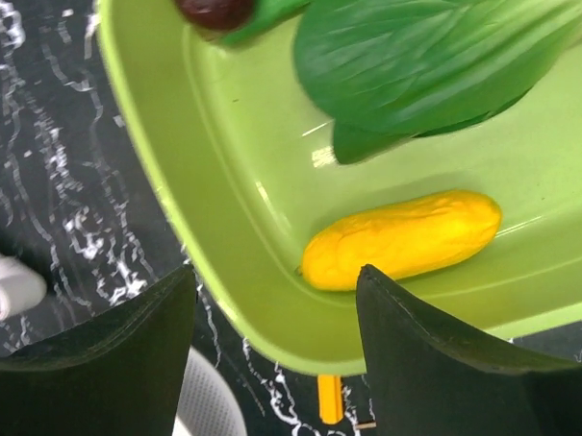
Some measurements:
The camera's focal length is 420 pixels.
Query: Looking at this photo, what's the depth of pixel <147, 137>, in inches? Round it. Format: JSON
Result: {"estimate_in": 9}
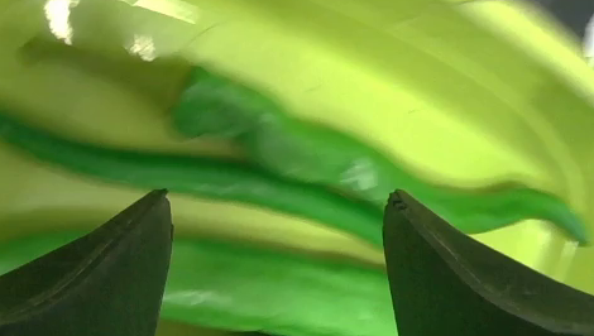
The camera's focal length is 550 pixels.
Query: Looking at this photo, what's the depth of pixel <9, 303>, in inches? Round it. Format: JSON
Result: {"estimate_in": 3}
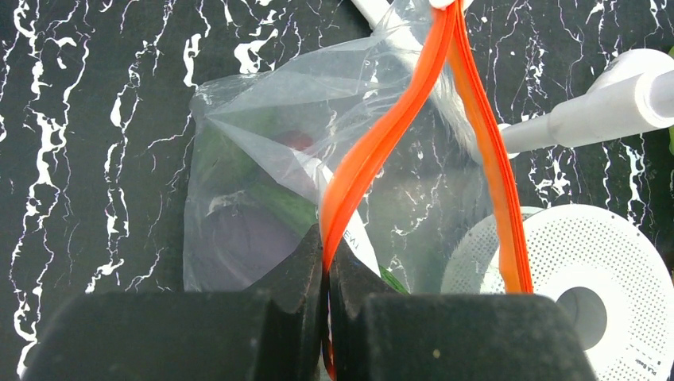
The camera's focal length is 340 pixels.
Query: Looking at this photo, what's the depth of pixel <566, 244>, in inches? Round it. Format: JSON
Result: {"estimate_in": 12}
